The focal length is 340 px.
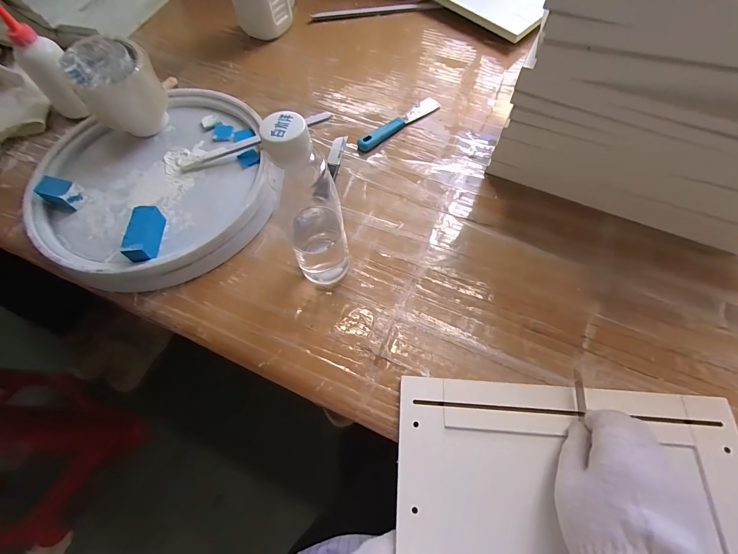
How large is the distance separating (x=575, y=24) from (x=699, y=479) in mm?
383

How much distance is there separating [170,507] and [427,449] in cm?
119.4

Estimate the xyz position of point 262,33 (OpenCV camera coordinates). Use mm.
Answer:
(-185, -423, 586)

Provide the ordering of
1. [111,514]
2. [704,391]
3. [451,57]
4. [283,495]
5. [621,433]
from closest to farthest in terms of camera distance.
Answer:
[621,433] < [704,391] < [451,57] < [111,514] < [283,495]

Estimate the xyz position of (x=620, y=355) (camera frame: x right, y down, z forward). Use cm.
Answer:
(24.9, 7.7, 33.3)

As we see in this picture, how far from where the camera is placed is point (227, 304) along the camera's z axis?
0.37 metres

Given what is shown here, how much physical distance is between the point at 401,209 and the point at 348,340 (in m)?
0.18

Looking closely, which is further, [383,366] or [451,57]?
[451,57]

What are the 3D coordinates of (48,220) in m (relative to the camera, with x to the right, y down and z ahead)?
(-0.369, -0.065, 0.389)

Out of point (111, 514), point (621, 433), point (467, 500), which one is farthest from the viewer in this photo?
point (111, 514)

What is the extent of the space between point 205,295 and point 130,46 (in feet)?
1.02

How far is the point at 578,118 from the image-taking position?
336 mm

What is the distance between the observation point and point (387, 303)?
366mm

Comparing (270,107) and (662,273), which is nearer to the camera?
(662,273)

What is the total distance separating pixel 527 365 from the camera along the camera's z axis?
0.33 m

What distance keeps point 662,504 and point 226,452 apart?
4.298 feet

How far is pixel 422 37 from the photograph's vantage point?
0.58m

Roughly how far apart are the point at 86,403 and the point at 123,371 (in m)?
0.13

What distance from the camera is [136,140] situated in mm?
452

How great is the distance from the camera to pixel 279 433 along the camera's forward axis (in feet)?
4.12

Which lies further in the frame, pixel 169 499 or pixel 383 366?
pixel 169 499

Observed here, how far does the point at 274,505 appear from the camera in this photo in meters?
1.20

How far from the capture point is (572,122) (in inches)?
13.44
